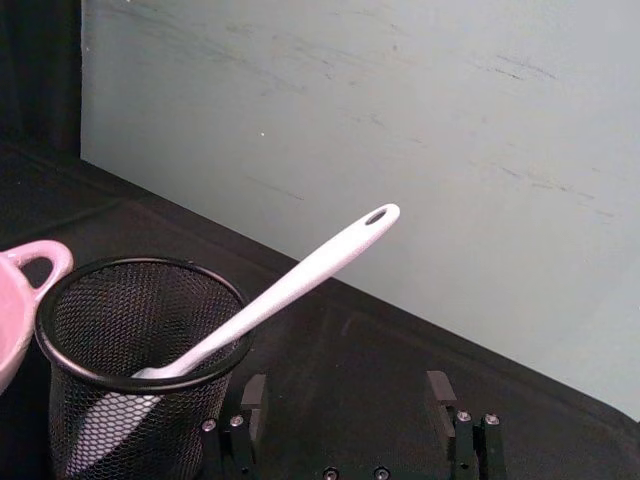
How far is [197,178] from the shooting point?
81.0 cm

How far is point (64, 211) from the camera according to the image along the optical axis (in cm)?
39.4

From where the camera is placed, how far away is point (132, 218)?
0.42 m

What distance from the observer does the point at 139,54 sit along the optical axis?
753 mm

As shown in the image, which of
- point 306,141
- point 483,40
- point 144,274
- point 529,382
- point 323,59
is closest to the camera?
point 144,274

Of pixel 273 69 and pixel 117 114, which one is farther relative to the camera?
pixel 117 114

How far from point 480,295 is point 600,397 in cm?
29.1

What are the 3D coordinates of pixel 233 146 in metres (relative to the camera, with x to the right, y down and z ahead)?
(-0.166, -0.181, 0.759)

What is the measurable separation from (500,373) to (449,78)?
0.44m

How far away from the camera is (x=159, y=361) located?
23.4cm

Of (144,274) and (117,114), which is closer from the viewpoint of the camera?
(144,274)

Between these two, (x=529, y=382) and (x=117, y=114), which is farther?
(x=117, y=114)

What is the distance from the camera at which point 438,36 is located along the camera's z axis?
59.1cm

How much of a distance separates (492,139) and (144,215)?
51.8cm

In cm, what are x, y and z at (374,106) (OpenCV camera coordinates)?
(9.2, -22.3, 65.5)

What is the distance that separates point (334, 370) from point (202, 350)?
0.560ft

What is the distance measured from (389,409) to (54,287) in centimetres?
24.9

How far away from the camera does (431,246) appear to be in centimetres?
71.0

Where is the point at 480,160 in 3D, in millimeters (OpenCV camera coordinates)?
(260, -129, 634)

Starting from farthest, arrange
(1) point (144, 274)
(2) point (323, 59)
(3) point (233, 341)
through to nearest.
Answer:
(2) point (323, 59) > (1) point (144, 274) > (3) point (233, 341)

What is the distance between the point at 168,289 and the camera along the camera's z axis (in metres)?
0.22

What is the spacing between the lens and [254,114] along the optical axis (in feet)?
2.38

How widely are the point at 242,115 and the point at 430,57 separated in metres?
0.34
